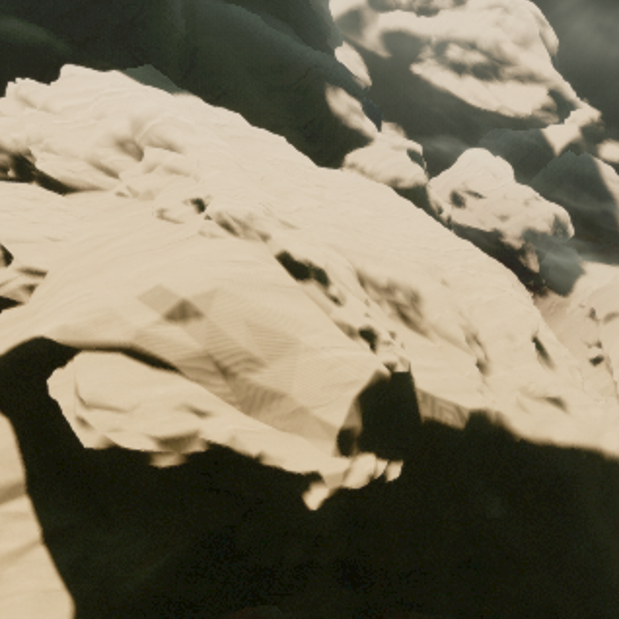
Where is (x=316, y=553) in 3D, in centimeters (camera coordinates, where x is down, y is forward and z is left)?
(659, 1670, -28)

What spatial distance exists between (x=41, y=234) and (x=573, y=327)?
4507 centimetres

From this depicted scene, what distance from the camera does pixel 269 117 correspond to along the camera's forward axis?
145 feet

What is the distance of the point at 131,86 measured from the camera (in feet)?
96.5

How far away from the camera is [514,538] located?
2088 cm

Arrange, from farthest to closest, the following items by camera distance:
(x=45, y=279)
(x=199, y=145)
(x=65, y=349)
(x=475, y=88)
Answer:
(x=475, y=88)
(x=199, y=145)
(x=45, y=279)
(x=65, y=349)

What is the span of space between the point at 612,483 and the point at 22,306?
70.1 ft

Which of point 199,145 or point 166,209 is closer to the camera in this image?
point 166,209

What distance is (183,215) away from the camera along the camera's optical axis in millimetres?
19186

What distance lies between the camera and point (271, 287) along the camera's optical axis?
17.1m

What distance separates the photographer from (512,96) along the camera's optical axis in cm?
7477

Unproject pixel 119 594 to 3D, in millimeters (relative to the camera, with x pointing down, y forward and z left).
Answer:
(5584, 12746, 3569)

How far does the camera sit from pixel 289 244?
18.6 meters

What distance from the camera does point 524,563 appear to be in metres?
21.4

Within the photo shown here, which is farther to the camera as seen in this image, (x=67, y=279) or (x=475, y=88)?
(x=475, y=88)

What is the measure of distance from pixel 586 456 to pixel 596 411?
3.71m

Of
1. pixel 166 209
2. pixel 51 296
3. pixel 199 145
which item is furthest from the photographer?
pixel 199 145

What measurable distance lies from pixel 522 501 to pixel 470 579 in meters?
3.33

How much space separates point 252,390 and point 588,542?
51.0 feet

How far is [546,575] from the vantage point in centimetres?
2130

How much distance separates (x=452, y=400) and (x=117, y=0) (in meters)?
31.2

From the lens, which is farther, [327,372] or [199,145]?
[199,145]

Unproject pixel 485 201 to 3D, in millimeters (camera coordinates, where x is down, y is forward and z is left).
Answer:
(-10680, 60279, -17741)
